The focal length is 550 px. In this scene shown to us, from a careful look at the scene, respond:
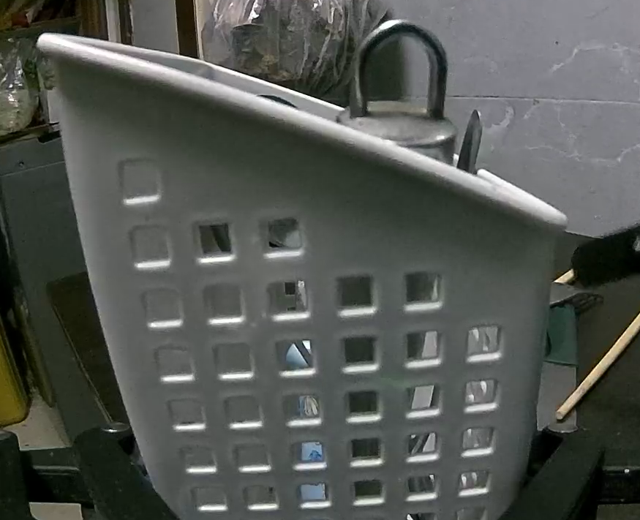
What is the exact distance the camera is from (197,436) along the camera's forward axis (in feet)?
0.321

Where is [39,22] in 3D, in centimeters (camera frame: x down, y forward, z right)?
(-86.2, 165.7, -102.2)

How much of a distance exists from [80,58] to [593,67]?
21.15 inches

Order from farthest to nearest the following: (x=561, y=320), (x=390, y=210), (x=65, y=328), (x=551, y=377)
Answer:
(x=65, y=328), (x=561, y=320), (x=551, y=377), (x=390, y=210)

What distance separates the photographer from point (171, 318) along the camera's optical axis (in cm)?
9.1

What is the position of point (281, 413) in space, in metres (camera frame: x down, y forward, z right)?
(0.028, 0.097, -0.007)

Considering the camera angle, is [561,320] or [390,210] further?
[561,320]

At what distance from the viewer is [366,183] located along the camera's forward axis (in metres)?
0.081

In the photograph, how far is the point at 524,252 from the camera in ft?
0.276

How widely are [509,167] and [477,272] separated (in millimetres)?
565

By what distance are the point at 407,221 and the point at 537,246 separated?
0.073 ft

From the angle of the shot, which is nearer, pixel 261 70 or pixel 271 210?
pixel 271 210

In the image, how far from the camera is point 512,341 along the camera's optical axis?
9.0 cm

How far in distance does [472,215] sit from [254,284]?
36 mm

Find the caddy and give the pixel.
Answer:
(304, 281)

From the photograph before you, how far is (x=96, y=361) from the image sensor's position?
0.355m

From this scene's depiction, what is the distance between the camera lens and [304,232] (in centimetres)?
8.4

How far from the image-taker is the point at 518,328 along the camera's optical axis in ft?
0.292
